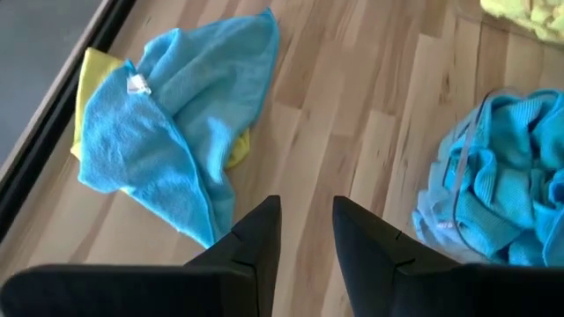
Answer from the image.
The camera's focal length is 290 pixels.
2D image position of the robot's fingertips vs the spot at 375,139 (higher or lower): Lower.
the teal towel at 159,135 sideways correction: 0.15 m left.
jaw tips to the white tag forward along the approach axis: 0.23 m.
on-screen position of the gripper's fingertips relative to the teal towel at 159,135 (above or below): Below.
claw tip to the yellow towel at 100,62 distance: 0.36 m.
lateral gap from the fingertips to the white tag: 0.17 m left.
